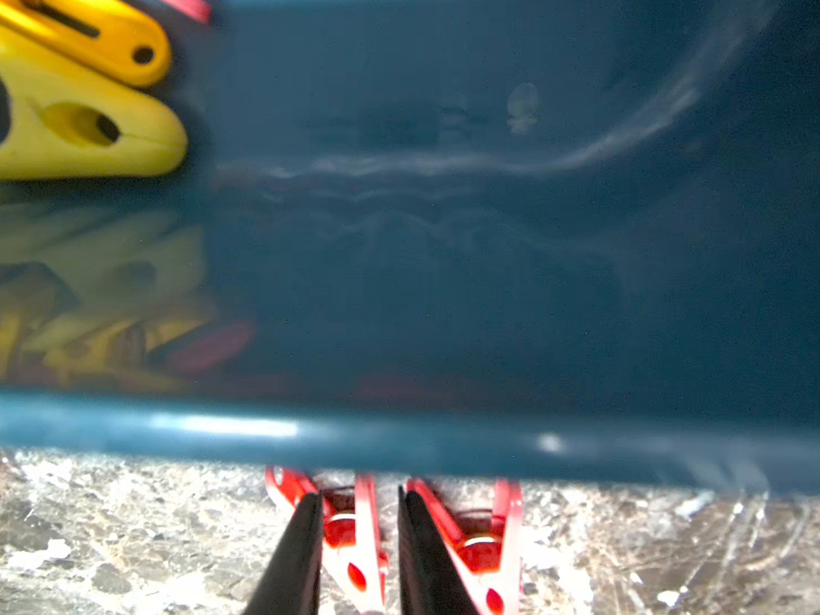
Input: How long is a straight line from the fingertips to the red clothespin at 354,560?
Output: Approx. 2.8 centimeters.
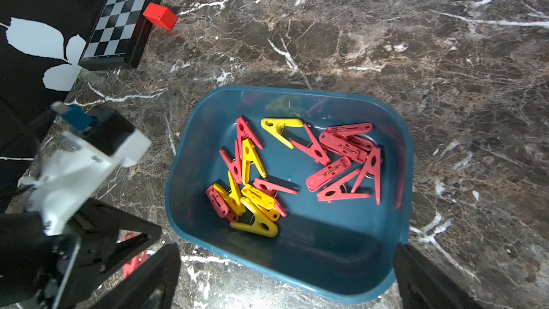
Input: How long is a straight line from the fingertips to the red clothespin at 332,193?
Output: Approx. 16.6 centimeters.
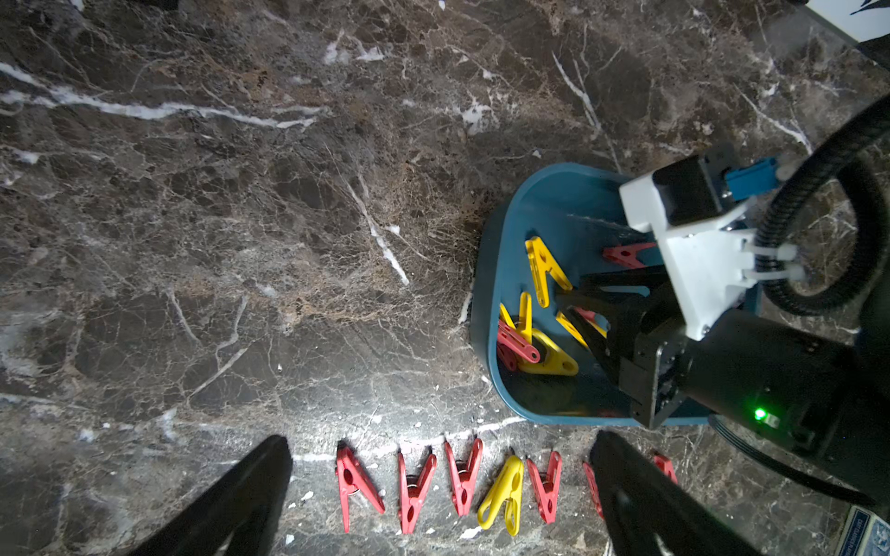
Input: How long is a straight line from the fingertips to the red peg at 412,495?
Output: Approx. 18.8 centimeters.
